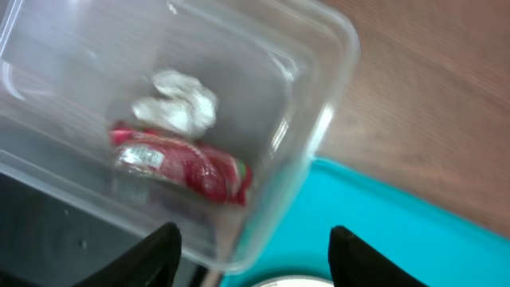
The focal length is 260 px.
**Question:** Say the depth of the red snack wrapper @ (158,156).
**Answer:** Estimated at 8.6 in.

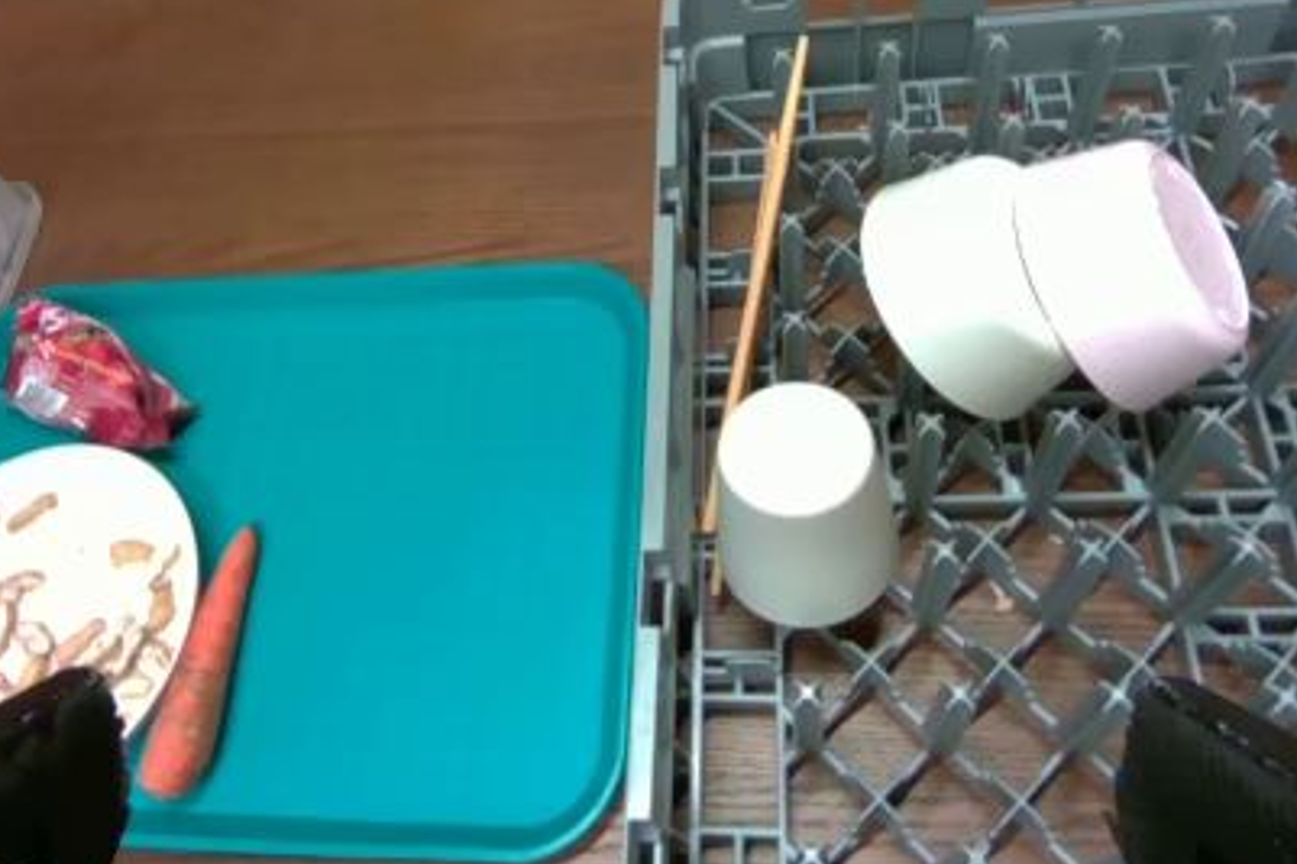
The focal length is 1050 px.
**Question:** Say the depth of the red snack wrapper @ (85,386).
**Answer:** Estimated at 23.1 in.

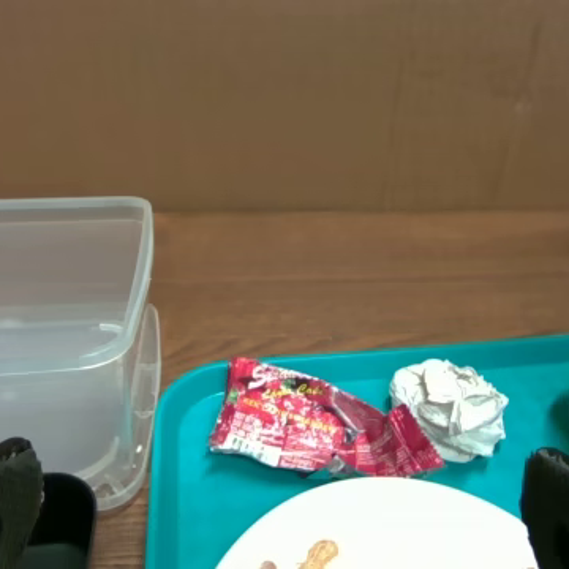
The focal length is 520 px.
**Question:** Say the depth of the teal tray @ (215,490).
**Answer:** Estimated at 11.1 in.

